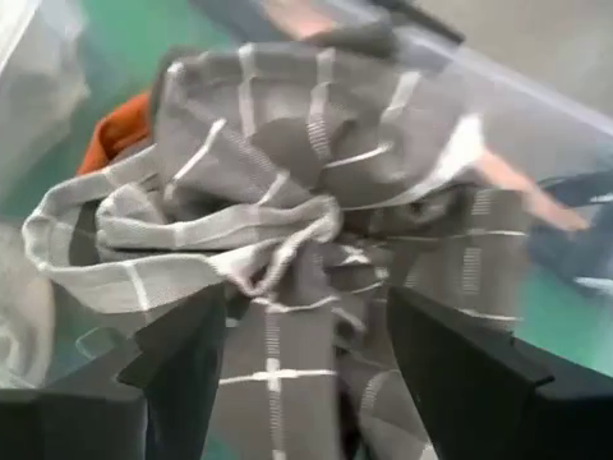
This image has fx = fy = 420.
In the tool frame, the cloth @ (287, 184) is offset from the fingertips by 0 inches left, 1 inch up and 2 inches forward.
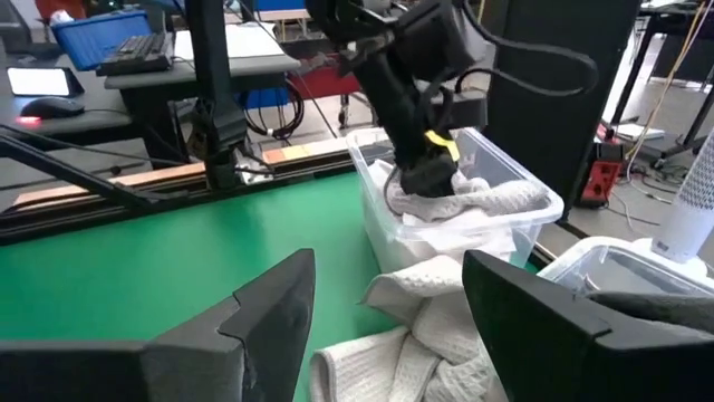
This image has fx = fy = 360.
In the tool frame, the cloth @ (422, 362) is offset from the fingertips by 2 inches right, 8 inches down and 7 inches forward.
